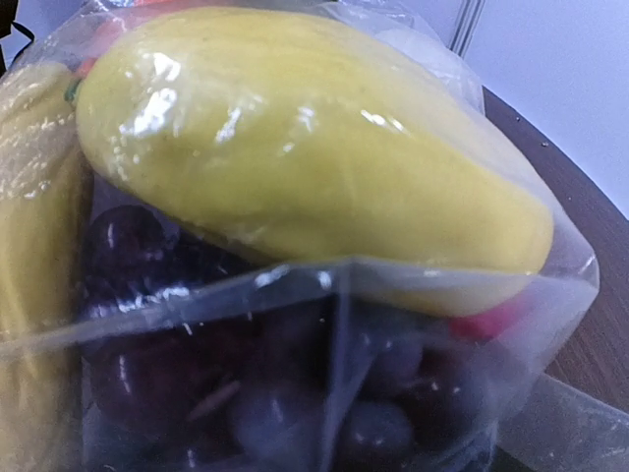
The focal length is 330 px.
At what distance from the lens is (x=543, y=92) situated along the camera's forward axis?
443 mm

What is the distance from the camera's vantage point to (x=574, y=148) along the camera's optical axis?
40.8cm

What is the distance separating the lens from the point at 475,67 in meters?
0.574

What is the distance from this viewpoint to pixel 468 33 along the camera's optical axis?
21.94 inches

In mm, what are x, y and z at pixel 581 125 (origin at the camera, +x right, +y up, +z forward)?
(409, 169, 389)

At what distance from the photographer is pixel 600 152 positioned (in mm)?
365

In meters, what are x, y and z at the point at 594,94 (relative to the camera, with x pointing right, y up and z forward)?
(0.419, 0.212, 0.356)

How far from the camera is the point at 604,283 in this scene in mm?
218

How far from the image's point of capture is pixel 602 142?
359 mm

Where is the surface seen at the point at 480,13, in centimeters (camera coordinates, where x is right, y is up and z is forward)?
(32.9, 45.2, 52.4)

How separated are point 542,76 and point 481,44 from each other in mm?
165

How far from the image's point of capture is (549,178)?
0.327 meters

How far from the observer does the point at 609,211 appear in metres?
0.322
